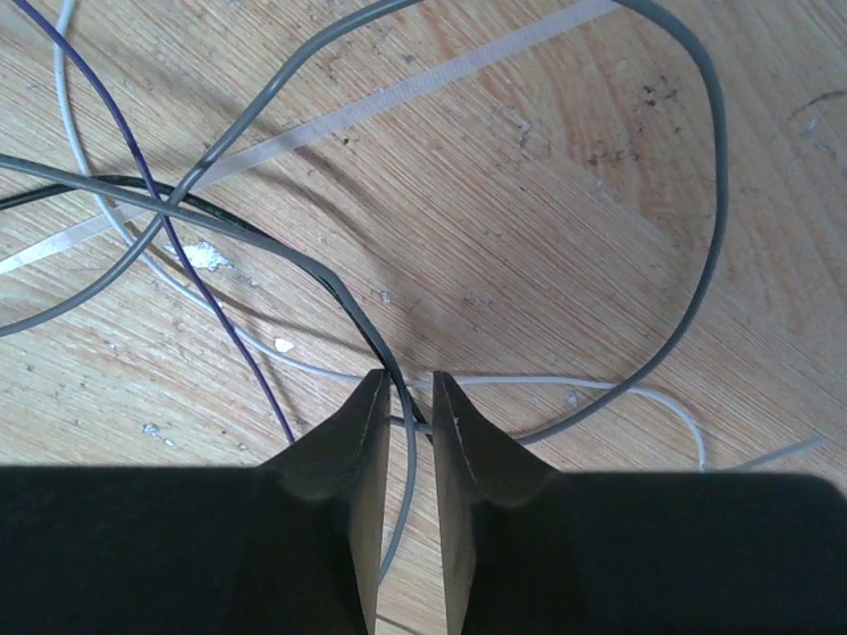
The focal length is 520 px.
- end effector to the pale strip at (x=377, y=102) axial: 5 cm
